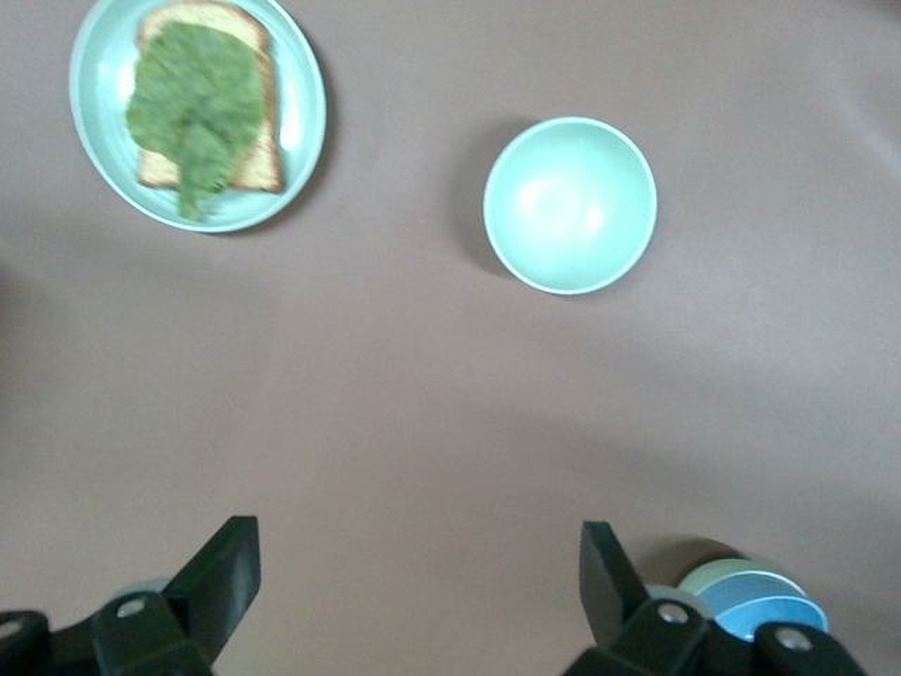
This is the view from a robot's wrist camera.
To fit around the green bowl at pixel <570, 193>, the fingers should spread 13.7 centimetres.
